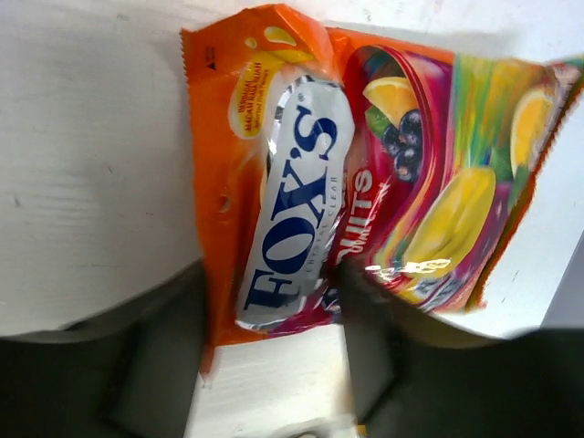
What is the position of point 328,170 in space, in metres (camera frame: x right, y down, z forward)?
(0.011, -0.017, 0.111)

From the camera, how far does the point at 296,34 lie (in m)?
0.101

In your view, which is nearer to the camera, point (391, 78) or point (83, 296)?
point (391, 78)

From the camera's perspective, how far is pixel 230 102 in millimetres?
103

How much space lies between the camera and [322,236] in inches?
4.68

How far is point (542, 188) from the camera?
20.8cm

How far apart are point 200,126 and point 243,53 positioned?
0.024 meters

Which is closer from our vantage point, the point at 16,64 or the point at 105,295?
the point at 16,64

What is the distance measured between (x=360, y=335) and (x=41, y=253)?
0.111 metres

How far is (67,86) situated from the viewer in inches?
4.25

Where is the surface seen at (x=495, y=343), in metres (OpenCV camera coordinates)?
(0.023, 0.014, 0.041)

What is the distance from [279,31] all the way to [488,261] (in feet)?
0.443

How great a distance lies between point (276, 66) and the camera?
10.1 cm

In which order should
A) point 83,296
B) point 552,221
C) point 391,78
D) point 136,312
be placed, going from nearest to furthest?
point 136,312, point 391,78, point 83,296, point 552,221

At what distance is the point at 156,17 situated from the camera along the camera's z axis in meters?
0.109

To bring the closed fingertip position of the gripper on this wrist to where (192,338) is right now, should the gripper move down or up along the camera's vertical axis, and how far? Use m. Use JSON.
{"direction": "down", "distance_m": 0.021}

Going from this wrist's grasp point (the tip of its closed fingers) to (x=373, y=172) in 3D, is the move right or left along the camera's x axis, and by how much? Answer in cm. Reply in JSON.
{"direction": "right", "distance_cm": 3.3}

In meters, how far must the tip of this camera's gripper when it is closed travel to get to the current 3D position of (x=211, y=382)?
0.073

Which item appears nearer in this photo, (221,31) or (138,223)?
(221,31)

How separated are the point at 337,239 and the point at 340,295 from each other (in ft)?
0.085

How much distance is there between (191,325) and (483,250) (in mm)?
125

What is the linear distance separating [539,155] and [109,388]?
0.167 meters

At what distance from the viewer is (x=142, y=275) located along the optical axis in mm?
140

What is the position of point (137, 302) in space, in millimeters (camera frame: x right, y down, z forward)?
(-41, 20, 93)

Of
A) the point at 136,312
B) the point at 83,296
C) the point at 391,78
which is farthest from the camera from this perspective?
the point at 83,296

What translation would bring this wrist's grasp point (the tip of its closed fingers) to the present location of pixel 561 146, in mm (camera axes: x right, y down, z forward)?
(159, -61, 51)

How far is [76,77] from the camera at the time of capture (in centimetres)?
10.8
